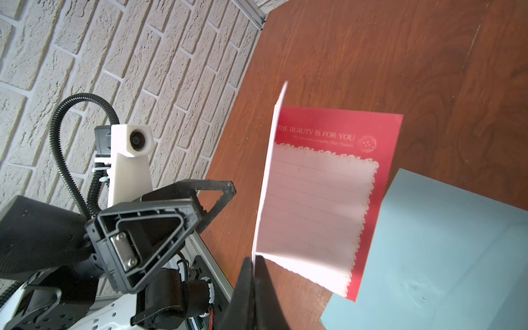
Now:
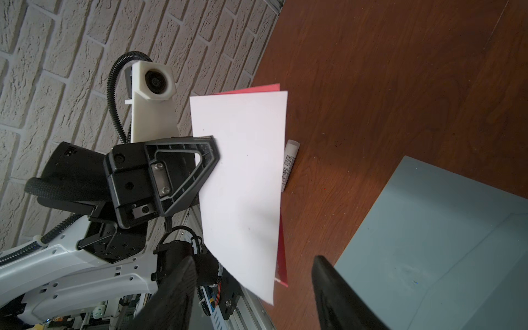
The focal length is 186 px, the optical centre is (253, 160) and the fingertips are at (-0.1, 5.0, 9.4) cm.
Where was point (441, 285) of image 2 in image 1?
[450, 300]
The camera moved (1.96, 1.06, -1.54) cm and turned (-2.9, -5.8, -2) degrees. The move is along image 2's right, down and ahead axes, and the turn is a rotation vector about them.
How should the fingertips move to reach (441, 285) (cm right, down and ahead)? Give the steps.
In image 1: (450, 300)
Lens distortion: small
Corrected for the turn = (450, 300) rotated by (2.9, 5.8, 2) degrees = (480, 309)
Disparity in x = 480 - 441 = 39 px
Pixels from centre = 480 - 253 = 227 px
Depth = (focal length × move right - pixels from centre × move ahead) / disparity = (186 × 1.96 - 227 × (-1.54)) / 39 = (364.56 - (-349.58)) / 39 = 714.14 / 39 = 18.3 cm
Right of the camera ≈ 18.7 cm
Down from the camera ≈ 11.5 cm
Offset = (right, down, depth) - fingertips = (18.7, 11.5, 18.3) - (-0.1, 5.0, 9.4) = (18.8, 6.5, 8.9) cm
Would the fingertips close on that exact spot? no
